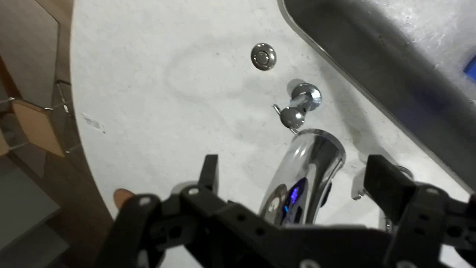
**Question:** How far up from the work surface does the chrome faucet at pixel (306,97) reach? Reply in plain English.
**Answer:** It's 82 mm tall.

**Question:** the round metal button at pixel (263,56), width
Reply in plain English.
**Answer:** 45 mm

